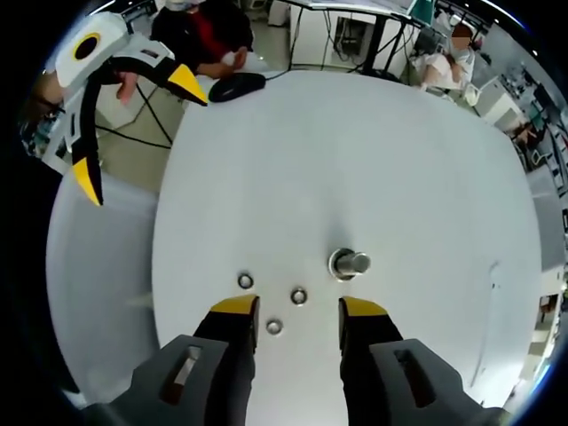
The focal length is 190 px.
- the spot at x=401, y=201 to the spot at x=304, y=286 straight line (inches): 6.8
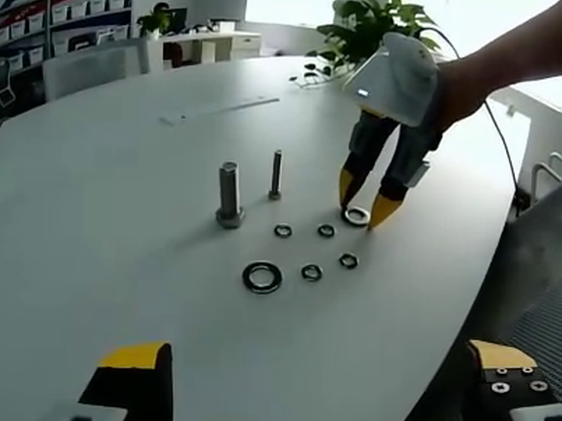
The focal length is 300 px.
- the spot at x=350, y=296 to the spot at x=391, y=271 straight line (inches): 2.3
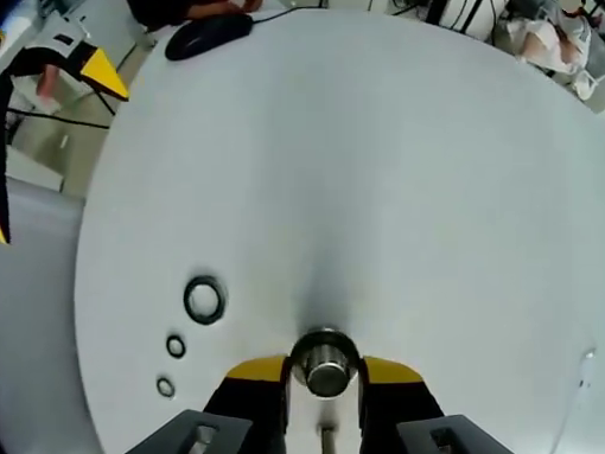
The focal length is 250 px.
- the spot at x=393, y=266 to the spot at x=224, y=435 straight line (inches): 5.8
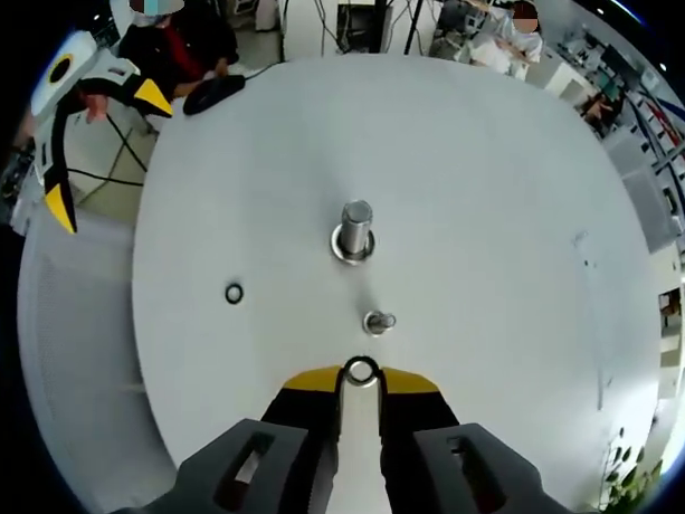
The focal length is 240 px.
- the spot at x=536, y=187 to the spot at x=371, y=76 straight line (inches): 12.1
